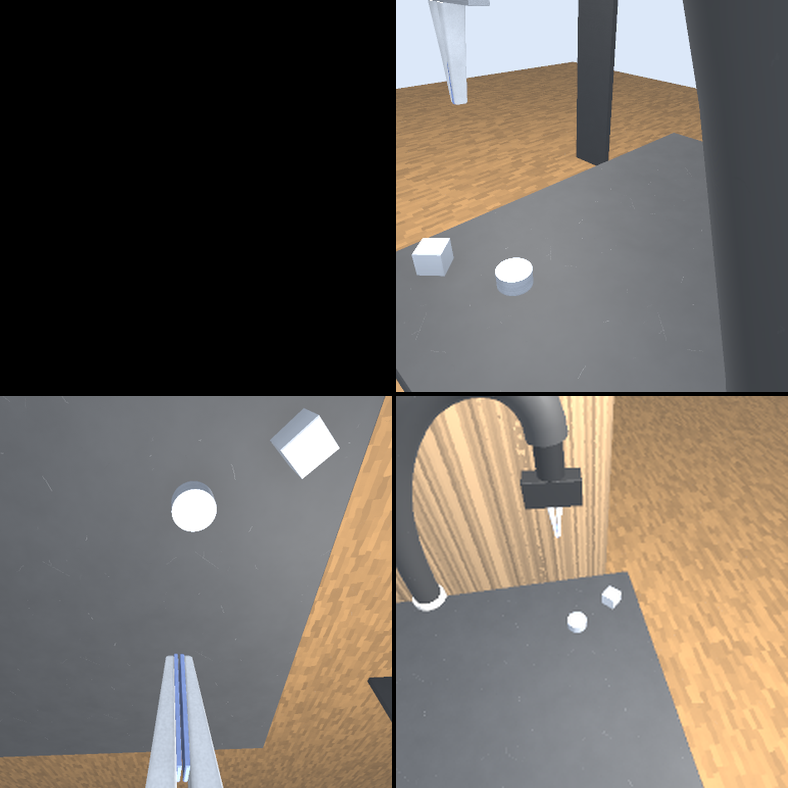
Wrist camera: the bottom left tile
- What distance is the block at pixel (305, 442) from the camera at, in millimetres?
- 292mm or so.
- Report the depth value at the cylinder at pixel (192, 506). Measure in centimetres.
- Estimated at 34cm.
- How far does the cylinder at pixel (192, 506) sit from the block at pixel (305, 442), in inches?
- Looks like 5in.
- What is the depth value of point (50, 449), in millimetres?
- The depth is 307mm.
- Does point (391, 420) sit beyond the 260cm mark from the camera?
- No
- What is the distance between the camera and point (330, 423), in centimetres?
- Approximately 32cm.
